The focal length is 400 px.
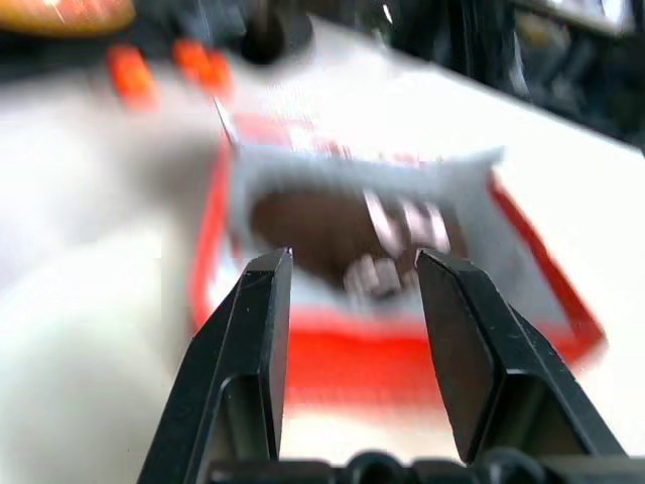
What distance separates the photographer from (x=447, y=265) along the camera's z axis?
8.4cm

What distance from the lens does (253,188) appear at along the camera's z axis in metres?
0.234

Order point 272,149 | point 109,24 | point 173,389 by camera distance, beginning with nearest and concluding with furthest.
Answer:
point 173,389 → point 272,149 → point 109,24

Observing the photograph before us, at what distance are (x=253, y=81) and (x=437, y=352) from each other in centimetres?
39.4

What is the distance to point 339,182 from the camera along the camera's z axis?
24.4cm

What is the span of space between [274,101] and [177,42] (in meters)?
0.130

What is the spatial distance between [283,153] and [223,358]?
183 mm

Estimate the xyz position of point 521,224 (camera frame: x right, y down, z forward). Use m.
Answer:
(0.112, -0.011, 0.223)

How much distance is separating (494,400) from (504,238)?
0.181m

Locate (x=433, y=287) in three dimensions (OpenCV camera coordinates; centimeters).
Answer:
(2.5, 1.0, 9.1)

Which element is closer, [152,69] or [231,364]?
[231,364]

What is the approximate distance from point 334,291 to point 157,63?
33.1 cm

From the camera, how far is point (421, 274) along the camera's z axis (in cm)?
10.2

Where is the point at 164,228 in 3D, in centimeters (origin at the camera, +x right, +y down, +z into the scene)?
(-9.6, -0.9, 23.9)

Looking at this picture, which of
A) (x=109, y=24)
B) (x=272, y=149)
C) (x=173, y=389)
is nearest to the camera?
(x=173, y=389)

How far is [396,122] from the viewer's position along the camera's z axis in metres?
0.433

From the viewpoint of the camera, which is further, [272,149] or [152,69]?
[152,69]

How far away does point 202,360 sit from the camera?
6.3cm

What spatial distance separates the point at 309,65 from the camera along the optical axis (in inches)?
18.84

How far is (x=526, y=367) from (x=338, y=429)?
12.6cm

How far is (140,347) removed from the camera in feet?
0.618

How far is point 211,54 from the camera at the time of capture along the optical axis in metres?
0.427

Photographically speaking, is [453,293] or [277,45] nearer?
[453,293]
